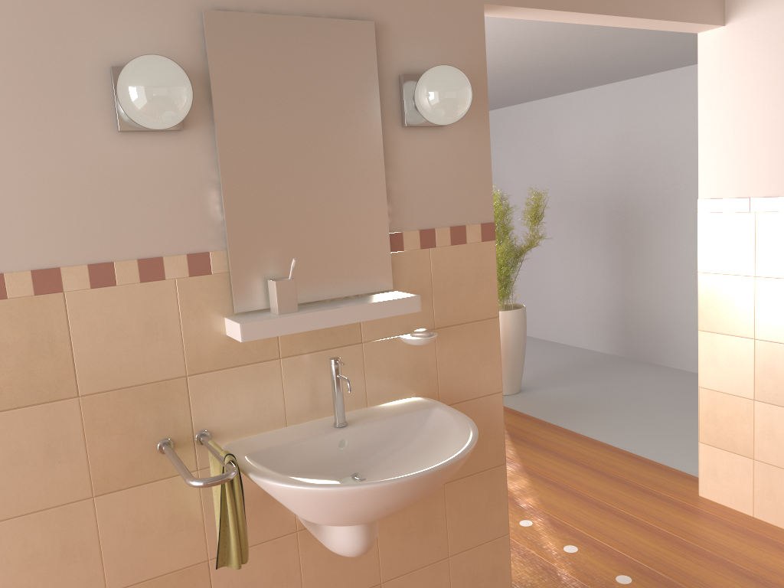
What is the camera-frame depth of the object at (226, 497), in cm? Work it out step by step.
Opposite edges: (225, 450), (233, 568)
True size parallel to the image plane ≈ 30.4 cm
Size in the image = sqrt((233 - 225)^2 + (568 - 450)^2) = 118 px
Focal length ≈ 680 px
Depth = focal length * true size / size in the image = 680 * 30.4 / 118 = 175.2 cm
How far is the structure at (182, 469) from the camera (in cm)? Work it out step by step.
Opposite edges: (158, 444), (236, 474)
True size parallel to the image plane ≈ 21.0 cm
Size in the image = sqrt((236 - 158)^2 + (474 - 444)^2) = 84 px
Depth = focal length * true size / size in the image = 680 * 21.0 / 84 = 170.0 cm
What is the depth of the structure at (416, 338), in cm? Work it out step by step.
Opposite edges: (400, 337), (437, 335)
True size parallel to the image plane ≈ 11.7 cm
Size in the image = sqrt((437 - 400)^2 + (337 - 335)^2) = 37 px
Depth = focal length * true size / size in the image = 680 * 11.7 / 37 = 215.0 cm
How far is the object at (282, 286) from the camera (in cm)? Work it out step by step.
Opposite edges: (292, 259), (295, 312)
True size parallel to the image plane ≈ 14.5 cm
Size in the image = sqrt((295 - 292)^2 + (312 - 259)^2) = 53 px
Depth = focal length * true size / size in the image = 680 * 14.5 / 53 = 186.0 cm
